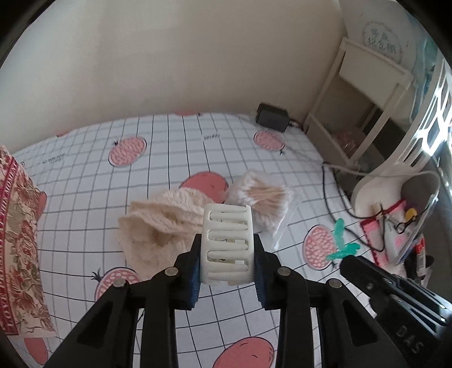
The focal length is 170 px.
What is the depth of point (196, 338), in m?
0.128
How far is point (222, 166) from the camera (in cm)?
26.1
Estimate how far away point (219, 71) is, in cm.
31.3
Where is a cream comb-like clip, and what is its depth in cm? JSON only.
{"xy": [226, 242], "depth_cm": 10.3}
